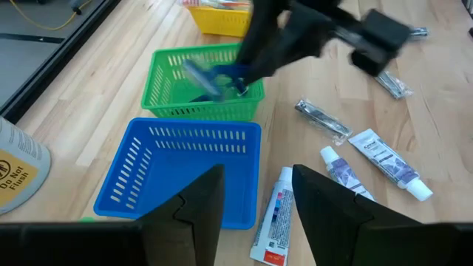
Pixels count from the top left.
pre-approach TCP alignment for the blue tray @ (148, 184) ... 12 cm to the left and 10 cm down
pre-approach TCP alignment for the razor @ (215, 76) ... 3 cm to the left and 4 cm up
fingers to the blue tray @ (148, 184) forward along the gripper's pointing direction ... 16 cm
gripper approach distance the razor @ (215, 76) ... 9 cm
